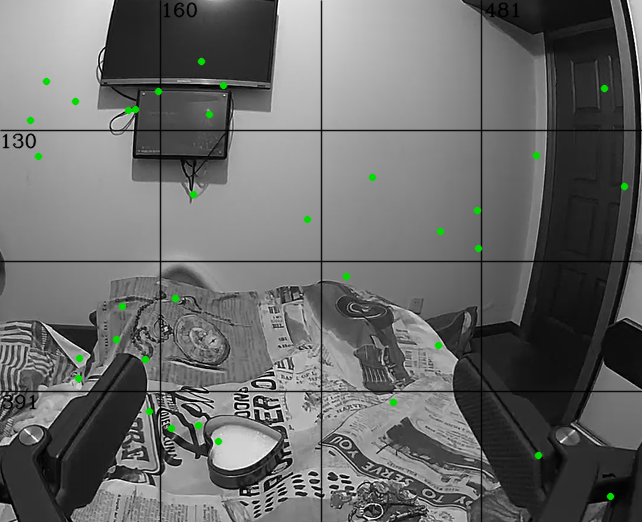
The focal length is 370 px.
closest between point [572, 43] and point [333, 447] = Point [333, 447].
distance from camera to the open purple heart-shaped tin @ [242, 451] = 0.40 metres.
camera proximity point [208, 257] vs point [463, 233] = Point [208, 257].
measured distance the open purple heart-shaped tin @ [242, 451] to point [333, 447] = 0.11 metres.
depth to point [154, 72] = 1.24 metres.
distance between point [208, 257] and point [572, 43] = 2.44 metres.
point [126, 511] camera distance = 0.27 metres.
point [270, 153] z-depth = 1.55 metres.
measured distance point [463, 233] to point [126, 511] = 2.02 metres.
